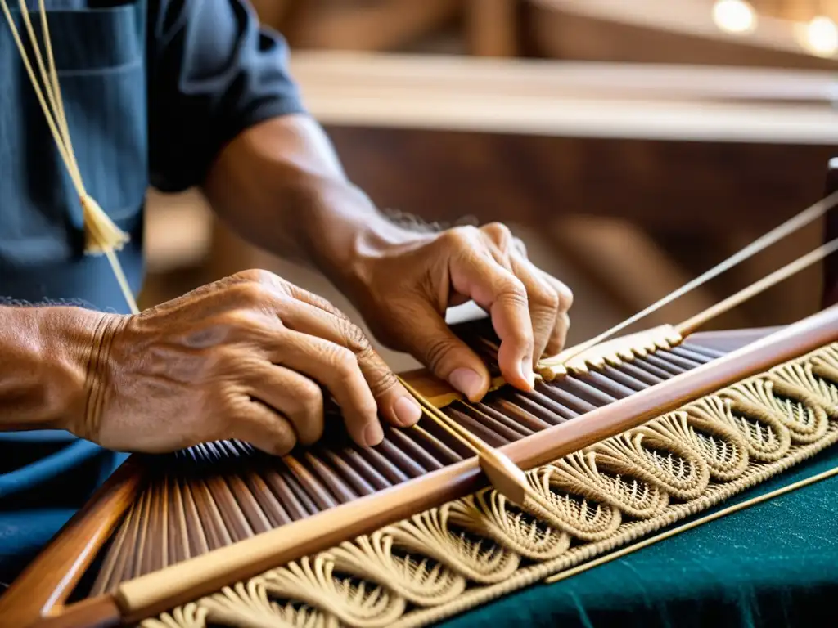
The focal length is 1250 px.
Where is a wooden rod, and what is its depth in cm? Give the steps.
Location: (484, 453)
Edge pixels: (398, 378), (524, 495)
Apparent size = sqrt((524 - 398)**2 + (495 - 378)**2) = 172 px
Physical size ~ 10.0 cm
Distance from the camera = focal length * physical size / apparent size = 1250 * 10.0 / 172 = 72.7 cm
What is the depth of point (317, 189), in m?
1.061
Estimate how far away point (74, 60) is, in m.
1.002
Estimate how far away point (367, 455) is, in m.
0.774
